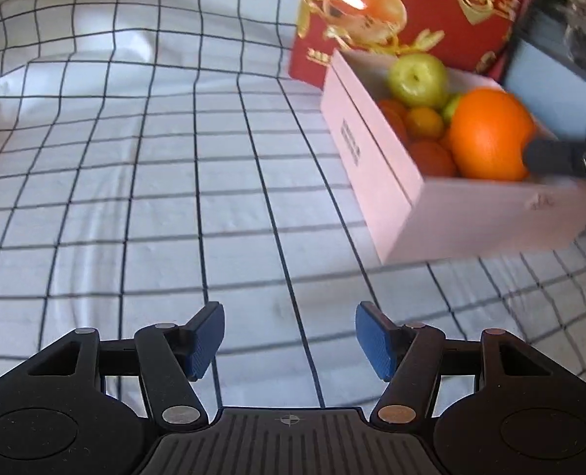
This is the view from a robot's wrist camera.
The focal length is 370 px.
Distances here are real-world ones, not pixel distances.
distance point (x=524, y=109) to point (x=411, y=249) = 5.1 inches
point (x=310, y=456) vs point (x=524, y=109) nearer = point (x=310, y=456)
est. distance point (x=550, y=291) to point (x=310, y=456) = 10.0 inches
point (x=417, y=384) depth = 2.8 inches
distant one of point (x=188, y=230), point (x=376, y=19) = point (x=376, y=19)
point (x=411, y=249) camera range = 8.5 inches
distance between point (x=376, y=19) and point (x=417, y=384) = 13.6 inches
